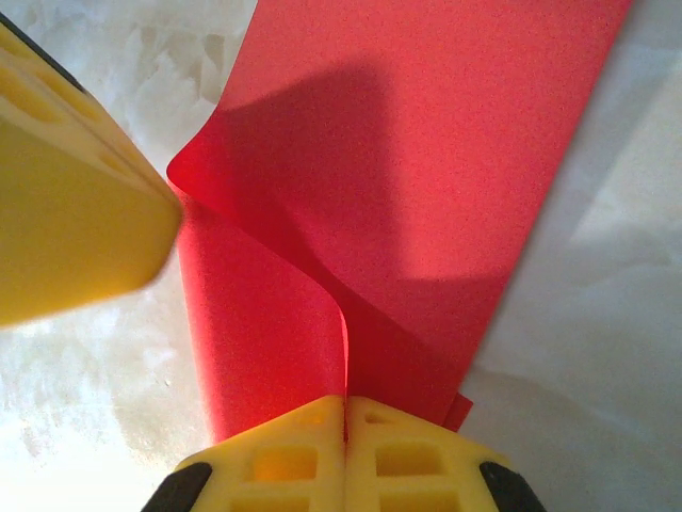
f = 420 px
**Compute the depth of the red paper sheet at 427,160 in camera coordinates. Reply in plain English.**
Approximately 3.6 inches.

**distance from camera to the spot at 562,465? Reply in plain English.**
3.0 inches or so.

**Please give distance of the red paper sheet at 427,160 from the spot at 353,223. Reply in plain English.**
Around 0.9 inches.

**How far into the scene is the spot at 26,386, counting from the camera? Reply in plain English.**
About 6.5 inches from the camera.

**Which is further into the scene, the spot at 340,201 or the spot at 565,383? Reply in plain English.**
The more distant is the spot at 340,201.

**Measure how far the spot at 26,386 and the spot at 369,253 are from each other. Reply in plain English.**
Looks like 6.2 inches.

